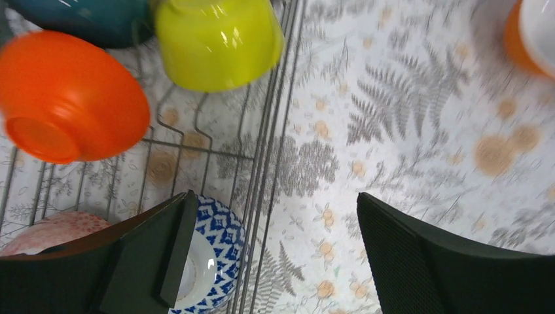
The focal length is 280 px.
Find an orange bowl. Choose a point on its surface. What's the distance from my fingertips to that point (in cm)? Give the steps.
Where the fingertips would meet: at (274, 195), depth: about 14.9 cm
Orange bowl: at (74, 103), depth: about 19.5 cm
Ahead = object depth - fingertip depth = 19.5 - 14.9 = 4.6 cm
Right of the fingertips: about -14.1 cm
Down from the fingertips: about -5.9 cm
Distance = sqrt(ahead^2 + right^2 + down^2) = sqrt(4.6^2 + (-14.1)^2 + (-5.9)^2) = 16.0 cm
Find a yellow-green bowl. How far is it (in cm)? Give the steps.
Pixel: (220, 35)
Edges: (160, 46), (283, 46)
Size in the image = 283 - 160 = 123 px
Real size: about 9.9 cm
Distance = focal length * real size / size in the image = 280 * 9.9 / 123 = 22.5 cm
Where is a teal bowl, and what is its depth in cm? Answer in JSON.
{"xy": [110, 23], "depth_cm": 21.1}
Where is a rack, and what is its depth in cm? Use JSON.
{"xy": [207, 152], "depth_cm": 30.6}
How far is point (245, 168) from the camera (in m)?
0.31
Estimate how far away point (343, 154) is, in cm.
30.9
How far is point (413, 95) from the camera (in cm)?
31.2
